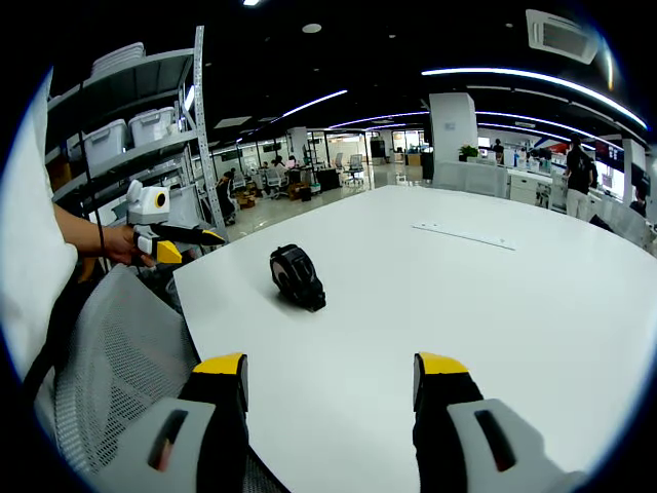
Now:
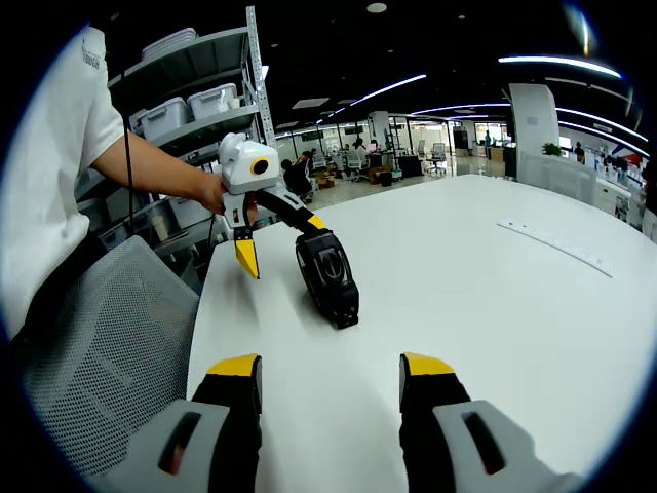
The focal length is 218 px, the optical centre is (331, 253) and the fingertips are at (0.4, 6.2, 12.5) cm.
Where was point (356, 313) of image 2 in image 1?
[324, 298]
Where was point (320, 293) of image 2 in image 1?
[297, 288]
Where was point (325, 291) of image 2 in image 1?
[301, 286]
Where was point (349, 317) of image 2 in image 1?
[320, 301]
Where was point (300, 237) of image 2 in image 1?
[275, 252]
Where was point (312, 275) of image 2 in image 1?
[290, 277]
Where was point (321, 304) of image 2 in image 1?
[298, 296]
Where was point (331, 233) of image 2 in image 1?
[297, 247]
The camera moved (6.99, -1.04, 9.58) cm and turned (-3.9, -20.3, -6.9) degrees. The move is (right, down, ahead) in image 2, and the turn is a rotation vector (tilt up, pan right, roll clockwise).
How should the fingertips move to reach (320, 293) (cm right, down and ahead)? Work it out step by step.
Match in image 1: (297, 288)
Lens distortion: small
Without the rotation = (297, 288) rotated by (3.9, 20.3, 6.9) degrees = (372, 273)
Disparity in x = 372 - 320 = 52 px
Pixels from centre = 372 - 331 = 41 px
Depth = (focal length * move right - pixels from centre * move ahead) / disparity = (218 * 6.99 - 41 * 9.58) / 52 = (1523.82 - 392.78) / 52 = 1131.04 / 52 = 21.8 cm
Right of the camera = (x - centre x) * depth / focal length = (320 - 331) * 21.8 / 218 = -1.1 cm
Down from the camera = (y - centre y) * depth / focal length = (293 - 253) * 21.8 / 218 = 4.0 cm
From the fingertips = (right, down, depth) - fingertips = (-1.1, 4.0, 21.8) - (0.4, 6.2, 12.5) = (-1.5, -2.2, 9.3) cm
Would closing now pinch that exact spot? no
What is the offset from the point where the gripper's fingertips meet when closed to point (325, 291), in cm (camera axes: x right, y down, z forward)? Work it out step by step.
Match in image 1: (301, 286)
Lens distortion: small
Without the rotation = (301, 286) rotated by (3.9, 20.3, 6.9) degrees = (376, 272)
Disparity in x = 376 - 325 = 51 px
Pixels from centre = 376 - 331 = 45 px
Depth = (focal length * move right - pixels from centre * move ahead) / disparity = (218 * 6.99 - 45 * 9.58) / 51 = (1523.82 - 431.1) / 51 = 1092.72 / 51 = 21.4 cm
Right of the camera = (x - centre x) * depth / focal length = (325 - 331) * 21.4 / 218 = -0.6 cm
Down from the camera = (y - centre y) * depth / focal length = (291 - 253) * 21.4 / 218 = 3.7 cm
From the fingertips = (right, down, depth) - fingertips = (-0.6, 3.7, 21.4) - (0.4, 6.2, 12.5) = (-1.0, -2.5, 8.9) cm
Would closing now pinch that exact spot? no
